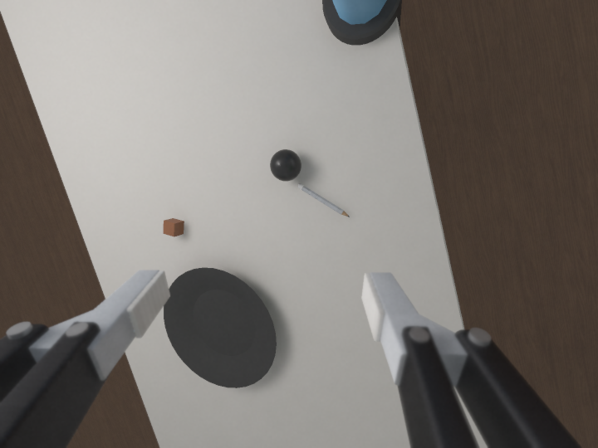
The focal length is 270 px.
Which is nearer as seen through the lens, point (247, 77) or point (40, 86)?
point (247, 77)

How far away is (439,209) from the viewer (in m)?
0.950

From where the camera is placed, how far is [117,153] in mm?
488

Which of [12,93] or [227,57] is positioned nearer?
[227,57]

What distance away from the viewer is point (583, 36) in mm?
756

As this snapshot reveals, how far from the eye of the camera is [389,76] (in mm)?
333

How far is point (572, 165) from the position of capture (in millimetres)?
816

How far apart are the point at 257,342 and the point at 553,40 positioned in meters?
1.119

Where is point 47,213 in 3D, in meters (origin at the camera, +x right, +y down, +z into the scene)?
(-1.468, -0.061, 1.596)

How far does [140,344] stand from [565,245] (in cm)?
121.4

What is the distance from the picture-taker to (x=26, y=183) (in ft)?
5.260

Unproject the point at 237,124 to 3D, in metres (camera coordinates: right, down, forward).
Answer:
(-0.092, -0.148, 0.407)

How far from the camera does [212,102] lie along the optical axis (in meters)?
0.412

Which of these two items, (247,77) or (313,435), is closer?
(247,77)

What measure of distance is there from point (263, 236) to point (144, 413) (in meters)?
1.904

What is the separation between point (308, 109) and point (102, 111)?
377 mm

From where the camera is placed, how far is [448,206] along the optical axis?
93.9 cm

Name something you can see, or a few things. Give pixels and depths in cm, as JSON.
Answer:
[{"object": "cube", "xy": [173, 227], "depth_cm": 45.1}, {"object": "pencil", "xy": [322, 200], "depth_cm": 38.1}, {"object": "plate", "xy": [220, 328], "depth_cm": 48.5}, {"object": "ball", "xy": [286, 165], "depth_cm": 35.2}]
